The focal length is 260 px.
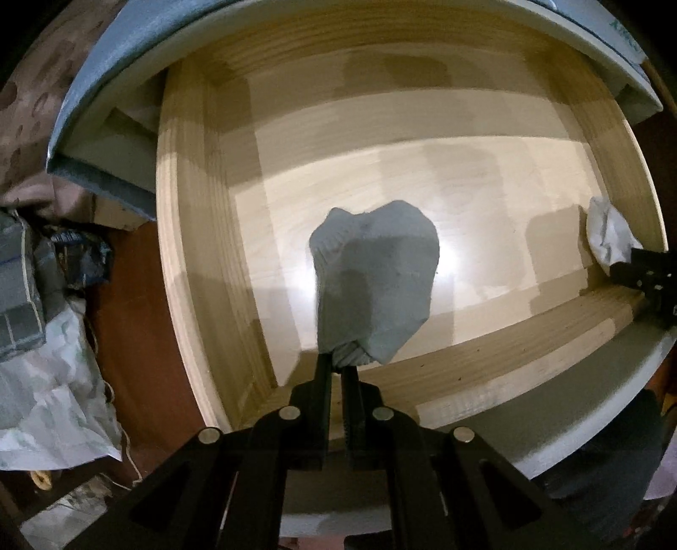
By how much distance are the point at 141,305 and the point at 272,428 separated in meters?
0.689

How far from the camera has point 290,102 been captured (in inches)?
6.55

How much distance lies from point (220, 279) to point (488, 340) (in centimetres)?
17.9

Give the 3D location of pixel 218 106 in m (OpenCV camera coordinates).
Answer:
(-0.101, -0.162, 0.170)

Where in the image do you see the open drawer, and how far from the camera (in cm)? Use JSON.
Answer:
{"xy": [487, 199], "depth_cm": 15.7}

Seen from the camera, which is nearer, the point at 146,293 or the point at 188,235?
the point at 188,235

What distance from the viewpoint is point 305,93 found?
16.5 cm

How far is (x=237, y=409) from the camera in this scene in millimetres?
128

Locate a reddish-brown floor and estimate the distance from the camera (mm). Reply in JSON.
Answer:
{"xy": [127, 339], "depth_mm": 561}

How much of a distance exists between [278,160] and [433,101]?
134 millimetres

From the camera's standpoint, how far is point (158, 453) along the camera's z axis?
586mm

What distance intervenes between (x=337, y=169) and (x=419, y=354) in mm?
139

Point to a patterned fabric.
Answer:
(30, 102)

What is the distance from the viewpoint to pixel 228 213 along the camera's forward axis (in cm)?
17.1

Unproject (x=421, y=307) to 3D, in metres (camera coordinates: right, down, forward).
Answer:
(0.043, 0.008, 0.122)

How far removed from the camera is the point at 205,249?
0.138m

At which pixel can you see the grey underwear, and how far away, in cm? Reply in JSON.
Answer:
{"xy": [375, 279], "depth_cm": 12.8}

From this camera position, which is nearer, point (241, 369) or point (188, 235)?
point (188, 235)

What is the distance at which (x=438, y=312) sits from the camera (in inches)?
6.48

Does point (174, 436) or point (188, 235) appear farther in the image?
point (174, 436)

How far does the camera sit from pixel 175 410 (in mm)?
559
